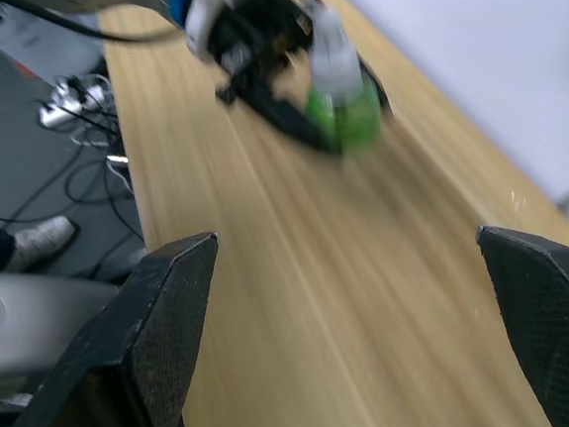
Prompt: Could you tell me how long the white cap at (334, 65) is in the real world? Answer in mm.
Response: 50

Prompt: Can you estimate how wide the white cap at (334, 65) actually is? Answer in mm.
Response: 27

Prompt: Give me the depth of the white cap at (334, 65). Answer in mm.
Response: 211

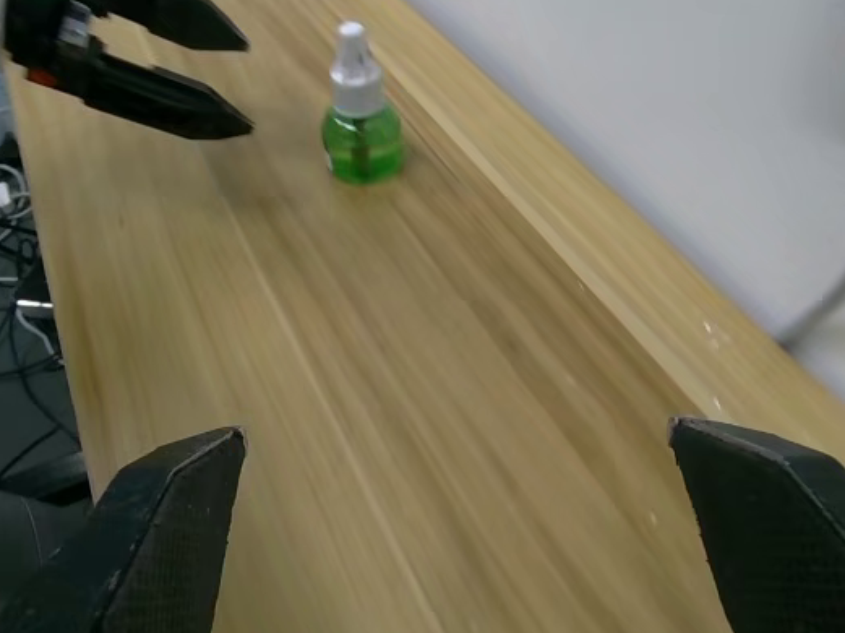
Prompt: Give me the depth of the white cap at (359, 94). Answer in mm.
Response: 322

